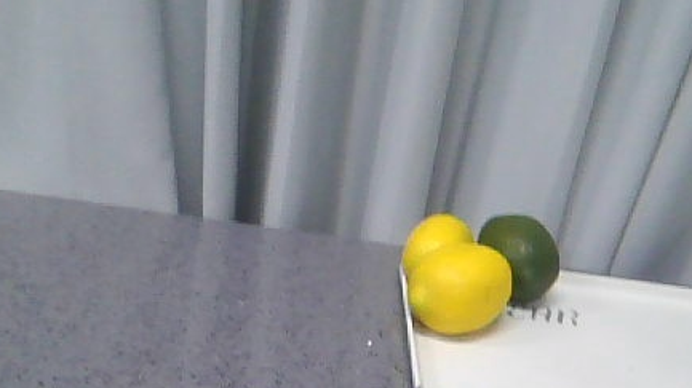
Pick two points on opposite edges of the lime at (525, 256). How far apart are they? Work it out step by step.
Actual size ≈ 6.9 cm
Edges: (504, 216), (544, 292)
Size in pixels = sqrt((544 - 504)^2 + (292 - 216)^2) = 86 px
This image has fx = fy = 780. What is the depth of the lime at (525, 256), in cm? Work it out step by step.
Distance = focal length * actual size / size in pixels = 780 * 6.9 / 86 = 62.6 cm
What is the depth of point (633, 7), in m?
0.672
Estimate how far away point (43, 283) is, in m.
0.545
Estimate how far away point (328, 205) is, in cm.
76.0
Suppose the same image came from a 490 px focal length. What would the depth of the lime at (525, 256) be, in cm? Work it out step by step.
Distance = focal length * actual size / size in pixels = 490 * 6.9 / 86 = 39.3 cm
